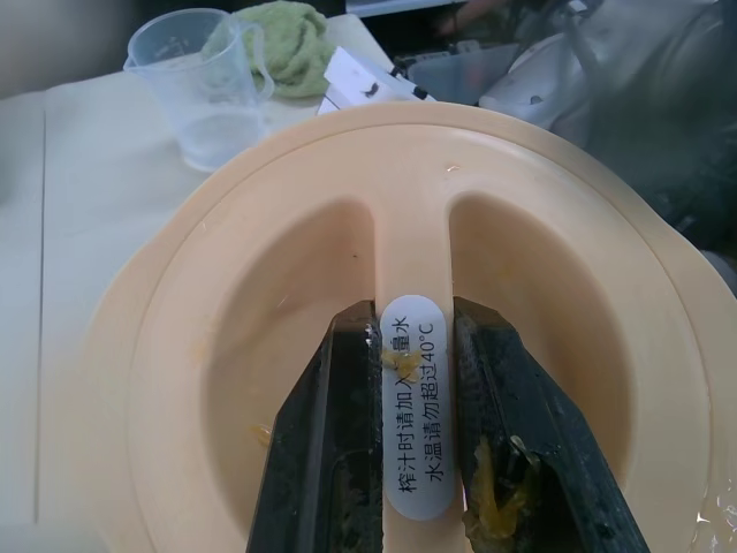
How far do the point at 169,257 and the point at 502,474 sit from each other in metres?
0.087

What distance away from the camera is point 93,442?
9.7 cm

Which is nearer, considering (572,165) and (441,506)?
(441,506)

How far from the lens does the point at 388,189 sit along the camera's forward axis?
11.0 cm

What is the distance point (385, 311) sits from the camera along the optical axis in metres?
0.089

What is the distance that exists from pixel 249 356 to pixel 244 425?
17 millimetres

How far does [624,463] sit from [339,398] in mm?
61

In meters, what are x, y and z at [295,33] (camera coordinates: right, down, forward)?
(-0.073, -0.253, 0.465)

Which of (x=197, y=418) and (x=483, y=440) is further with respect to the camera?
(x=197, y=418)

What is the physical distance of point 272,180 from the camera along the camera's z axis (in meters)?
0.115

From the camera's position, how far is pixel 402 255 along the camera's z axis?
0.322 feet

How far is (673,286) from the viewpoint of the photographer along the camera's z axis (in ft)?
0.337

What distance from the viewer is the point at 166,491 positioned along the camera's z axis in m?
0.091

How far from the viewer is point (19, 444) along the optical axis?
0.949 feet

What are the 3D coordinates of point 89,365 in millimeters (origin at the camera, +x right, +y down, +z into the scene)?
(-65, 20, 105)

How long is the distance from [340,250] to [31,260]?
37.0cm

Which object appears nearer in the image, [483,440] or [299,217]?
[483,440]

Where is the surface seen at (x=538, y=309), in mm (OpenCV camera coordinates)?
(44, 8, 117)

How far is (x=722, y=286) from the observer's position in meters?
0.103

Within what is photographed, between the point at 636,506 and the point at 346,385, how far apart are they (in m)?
0.062

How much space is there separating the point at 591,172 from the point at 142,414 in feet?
0.403
